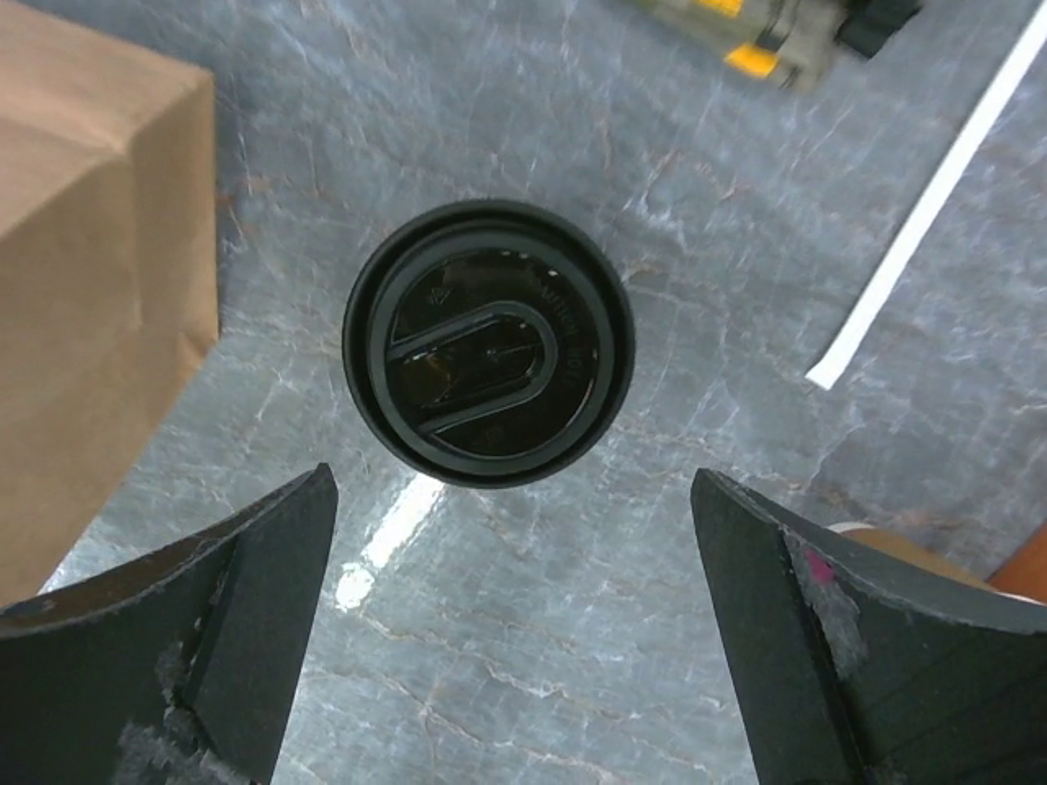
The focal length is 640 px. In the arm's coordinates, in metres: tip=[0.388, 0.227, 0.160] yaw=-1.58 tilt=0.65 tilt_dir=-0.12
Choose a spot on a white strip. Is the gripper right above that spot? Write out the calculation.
White strip: at (979, 123)
Spot straight below the gripper: (502, 434)
Gap right in the image ≈ 0.215 m
Gap up in the image ≈ 0.107 m
Image right, in the arm's axes = (cos(yaw), sin(yaw)) = (cos(-1.58), sin(-1.58)) = (-0.009, -1.000)
Image up, in the arm's axes = (-sin(yaw), cos(yaw)) = (1.000, -0.009)
Move = gap right × image right + gap up × image up = 0.215 × (-0.009, -1.000) + 0.107 × (1.000, -0.009) = (0.105, -0.216) m
Goal = tip + move = (0.388, 0.227) + (0.105, -0.216) = (0.493, 0.011) m
Length of the move = √(0.105² + (-0.216)²) = 0.240 m
Lined up (within 0.02 m)? 0.240 ≥ 0.02, so no
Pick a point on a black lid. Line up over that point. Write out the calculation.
Black lid: at (488, 342)
Spot straight below the gripper: (502, 434)
Gap right in the image ≈ -0.003 m
Gap up in the image ≈ 0.027 m
Image right, in the arm's axes = (cos(yaw), sin(yaw)) = (cos(-1.58), sin(-1.58)) = (-0.009, -1.000)
Image up, in the arm's axes = (-sin(yaw), cos(yaw)) = (1.000, -0.009)
Move = gap right × image right + gap up × image up = -0.003 × (-0.009, -1.000) + 0.027 × (1.000, -0.009) = (0.027, 0.003) m
Goal = tip + move = (0.388, 0.227) + (0.027, 0.003) = (0.415, 0.230) m
Length of the move = √(0.027² + 0.003²) = 0.027 m
Lined up to begin with (within 0.02 m)? 0.027 ≥ 0.02, so no
